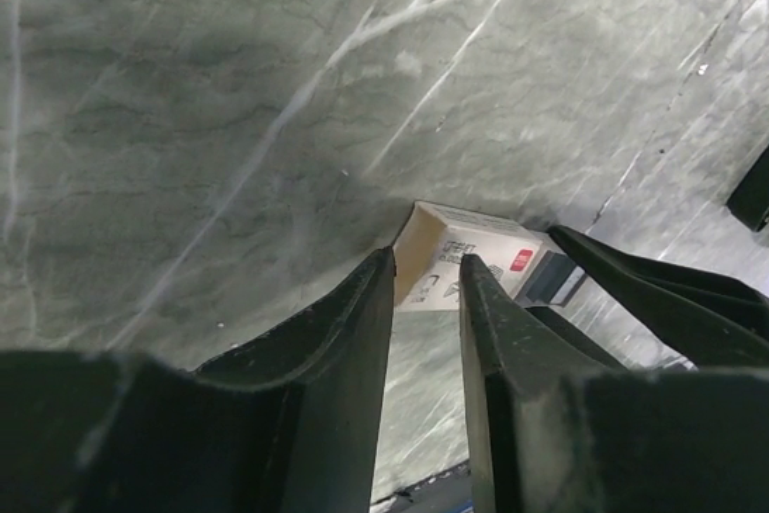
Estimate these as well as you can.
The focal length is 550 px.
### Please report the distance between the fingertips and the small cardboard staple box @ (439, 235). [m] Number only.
0.009

